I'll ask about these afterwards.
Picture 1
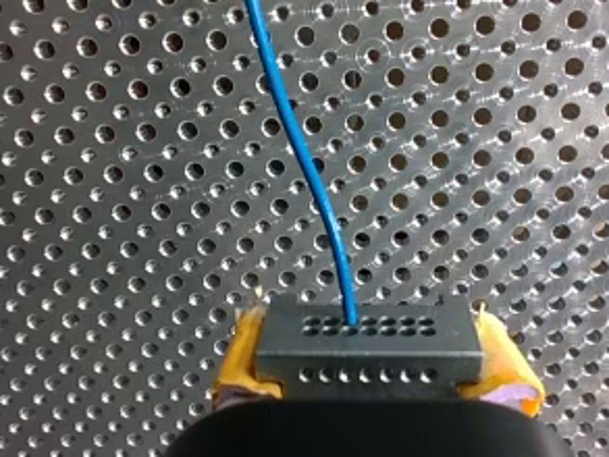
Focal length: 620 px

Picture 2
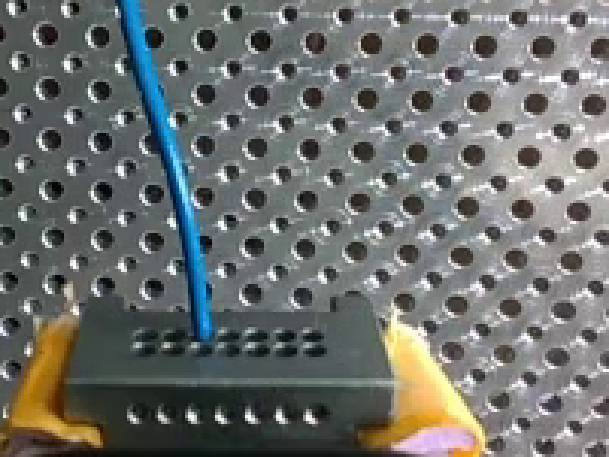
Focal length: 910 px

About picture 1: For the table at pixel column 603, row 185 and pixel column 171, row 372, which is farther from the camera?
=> pixel column 171, row 372
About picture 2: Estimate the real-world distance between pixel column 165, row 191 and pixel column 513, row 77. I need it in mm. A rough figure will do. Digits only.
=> 136
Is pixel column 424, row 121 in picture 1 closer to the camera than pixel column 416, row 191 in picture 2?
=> yes
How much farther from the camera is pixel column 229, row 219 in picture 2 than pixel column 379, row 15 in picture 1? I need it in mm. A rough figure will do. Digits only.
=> 80
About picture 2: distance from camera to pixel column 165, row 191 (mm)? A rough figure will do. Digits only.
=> 351
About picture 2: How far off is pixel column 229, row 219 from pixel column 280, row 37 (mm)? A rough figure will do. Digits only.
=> 74
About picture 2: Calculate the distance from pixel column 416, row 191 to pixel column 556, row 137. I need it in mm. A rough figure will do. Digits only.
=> 53
